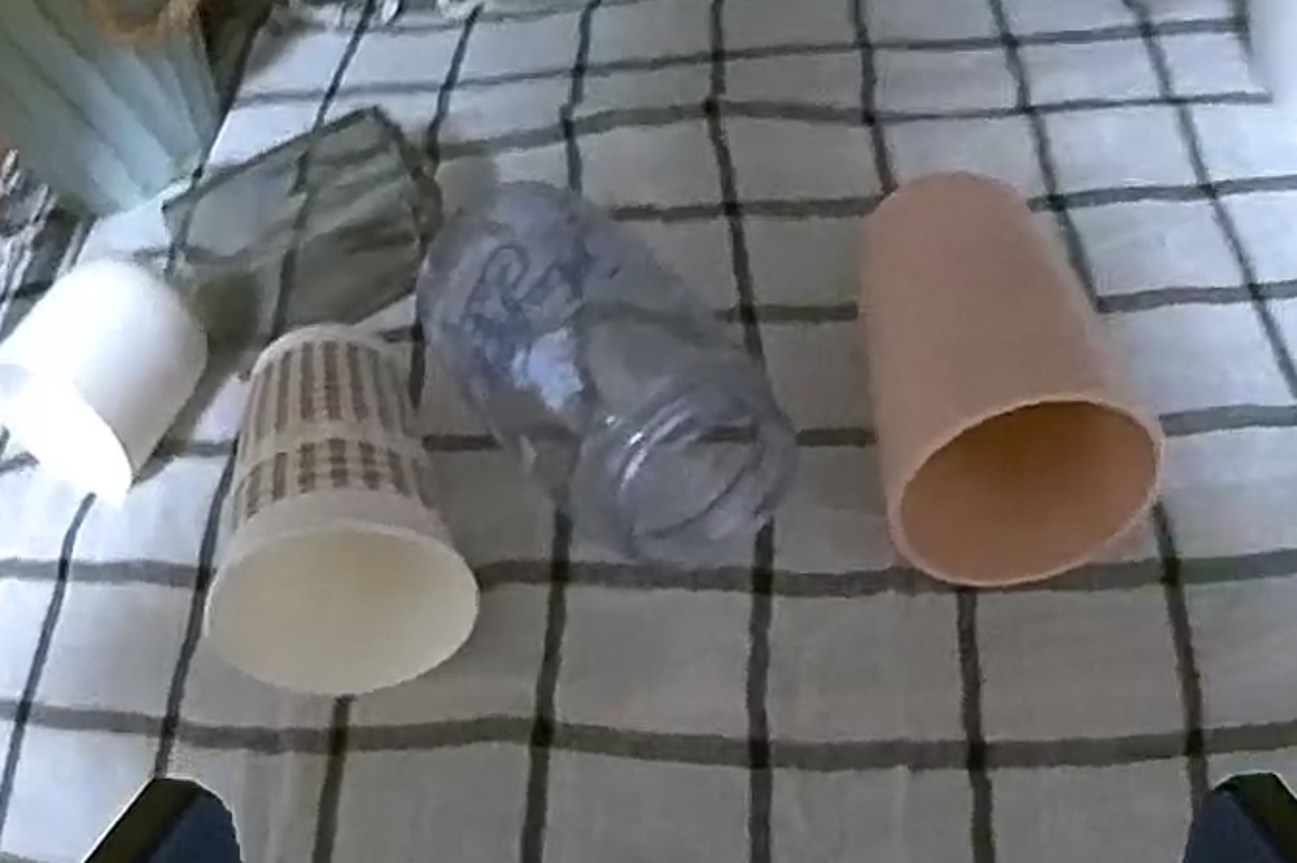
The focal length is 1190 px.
If this photo were flipped top-to-bottom, on which side would the houndstooth paper cup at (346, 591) appear, right or left? left
Which border of the frame, left or right, lies nearest the houndstooth paper cup? left
